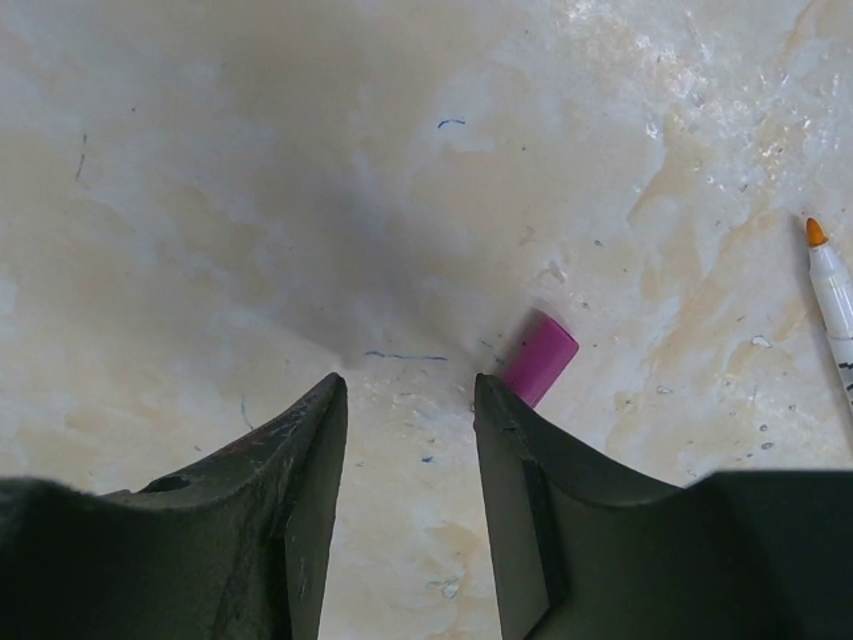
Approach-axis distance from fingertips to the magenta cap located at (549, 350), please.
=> 1.1 cm.
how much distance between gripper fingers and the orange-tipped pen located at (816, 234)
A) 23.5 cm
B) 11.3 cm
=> B
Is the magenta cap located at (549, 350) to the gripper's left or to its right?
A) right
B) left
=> A
